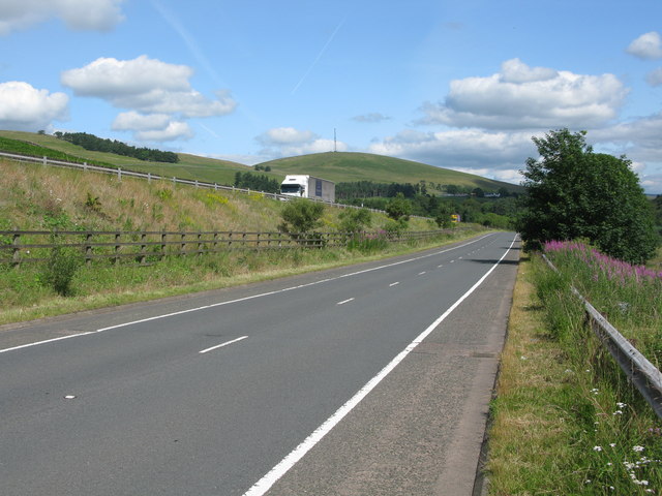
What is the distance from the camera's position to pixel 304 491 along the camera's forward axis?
15.6 feet

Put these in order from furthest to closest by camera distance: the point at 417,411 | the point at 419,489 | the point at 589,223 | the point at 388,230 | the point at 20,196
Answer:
the point at 388,230, the point at 589,223, the point at 20,196, the point at 417,411, the point at 419,489

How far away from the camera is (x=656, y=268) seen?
15.8 meters

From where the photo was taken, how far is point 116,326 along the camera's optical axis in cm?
1305

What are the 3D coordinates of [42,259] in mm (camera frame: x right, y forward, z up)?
(-8194, 18109, -338)

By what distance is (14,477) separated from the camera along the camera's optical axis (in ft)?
16.0

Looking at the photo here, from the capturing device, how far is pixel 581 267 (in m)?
15.4

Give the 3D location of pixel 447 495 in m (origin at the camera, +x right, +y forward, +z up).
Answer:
(0.88, 4.80, -1.87)

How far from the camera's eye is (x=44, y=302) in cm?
1561

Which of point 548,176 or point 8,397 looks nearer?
point 8,397

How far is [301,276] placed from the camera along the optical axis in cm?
2864

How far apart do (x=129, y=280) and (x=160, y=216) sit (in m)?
14.7

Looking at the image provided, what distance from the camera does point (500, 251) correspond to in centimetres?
6272

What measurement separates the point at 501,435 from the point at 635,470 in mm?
1775

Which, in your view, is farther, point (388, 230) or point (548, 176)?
point (388, 230)

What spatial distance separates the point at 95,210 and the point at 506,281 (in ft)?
62.5

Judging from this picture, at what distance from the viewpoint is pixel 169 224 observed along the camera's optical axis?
112 feet

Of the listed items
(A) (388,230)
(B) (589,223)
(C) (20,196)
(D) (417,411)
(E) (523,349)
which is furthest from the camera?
(A) (388,230)

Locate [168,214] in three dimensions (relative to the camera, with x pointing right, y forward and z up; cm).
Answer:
(-915, 3575, 189)

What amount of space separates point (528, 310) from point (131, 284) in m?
11.7

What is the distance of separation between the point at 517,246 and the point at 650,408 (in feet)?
250

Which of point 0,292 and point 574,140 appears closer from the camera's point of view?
point 0,292

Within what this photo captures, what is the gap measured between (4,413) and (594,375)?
643 cm
